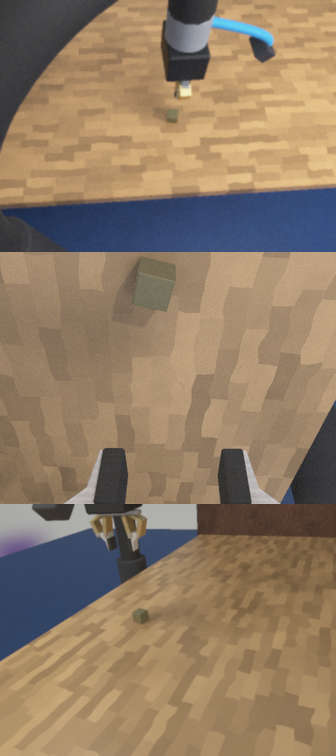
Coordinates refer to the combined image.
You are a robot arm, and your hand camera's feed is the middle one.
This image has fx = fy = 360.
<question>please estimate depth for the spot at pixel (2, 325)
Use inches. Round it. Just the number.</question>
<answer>10</answer>
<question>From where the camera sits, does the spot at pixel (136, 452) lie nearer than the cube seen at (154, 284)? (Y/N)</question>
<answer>N.</answer>
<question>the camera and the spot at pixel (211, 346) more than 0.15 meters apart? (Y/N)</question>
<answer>Y.</answer>
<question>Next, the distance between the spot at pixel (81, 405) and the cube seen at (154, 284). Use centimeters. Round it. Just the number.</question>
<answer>15</answer>
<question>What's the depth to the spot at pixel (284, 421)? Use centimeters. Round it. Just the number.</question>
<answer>32</answer>
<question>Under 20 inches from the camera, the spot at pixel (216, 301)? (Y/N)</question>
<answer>Y.</answer>
